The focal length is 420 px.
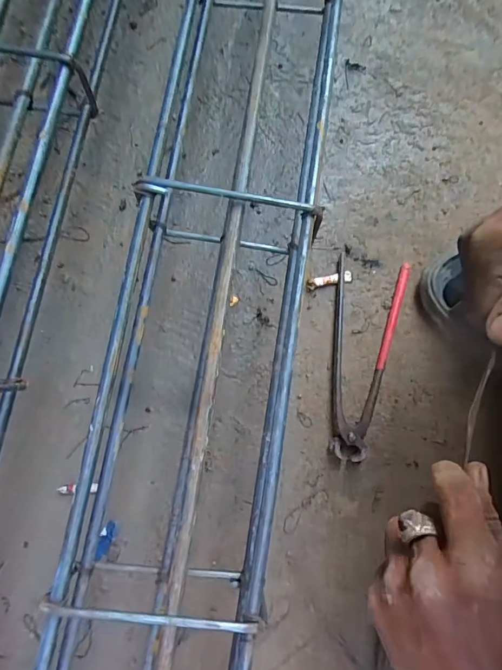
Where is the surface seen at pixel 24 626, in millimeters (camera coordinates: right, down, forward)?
(-206, 265, 379)

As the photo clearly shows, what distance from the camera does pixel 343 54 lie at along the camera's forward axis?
506 millimetres

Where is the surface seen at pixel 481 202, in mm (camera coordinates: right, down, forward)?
(258, -148, 468)

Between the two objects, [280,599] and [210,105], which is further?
[210,105]

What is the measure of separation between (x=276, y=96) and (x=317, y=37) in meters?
0.09

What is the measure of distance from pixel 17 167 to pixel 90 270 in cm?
15.1

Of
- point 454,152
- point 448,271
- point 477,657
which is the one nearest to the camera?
point 477,657

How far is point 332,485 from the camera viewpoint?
1.343ft

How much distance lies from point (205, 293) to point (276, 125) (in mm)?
220

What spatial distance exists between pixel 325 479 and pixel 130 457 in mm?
196

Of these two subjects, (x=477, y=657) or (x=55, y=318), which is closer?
(x=477, y=657)

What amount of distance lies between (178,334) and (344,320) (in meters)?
0.18

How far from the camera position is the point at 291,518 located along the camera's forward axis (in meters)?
0.40

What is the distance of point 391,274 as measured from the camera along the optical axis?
0.45 m

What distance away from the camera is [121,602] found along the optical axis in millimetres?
381

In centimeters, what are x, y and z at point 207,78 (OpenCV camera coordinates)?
(-5.2, -30.9, 50.1)

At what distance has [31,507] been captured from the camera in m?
0.40

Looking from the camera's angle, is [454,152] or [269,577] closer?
[269,577]

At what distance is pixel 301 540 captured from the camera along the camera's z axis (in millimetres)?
400

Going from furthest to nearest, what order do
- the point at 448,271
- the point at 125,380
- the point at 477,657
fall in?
the point at 448,271
the point at 125,380
the point at 477,657

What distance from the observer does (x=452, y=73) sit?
0.50 meters

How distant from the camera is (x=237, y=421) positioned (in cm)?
42.3

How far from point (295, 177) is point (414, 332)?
0.22 meters
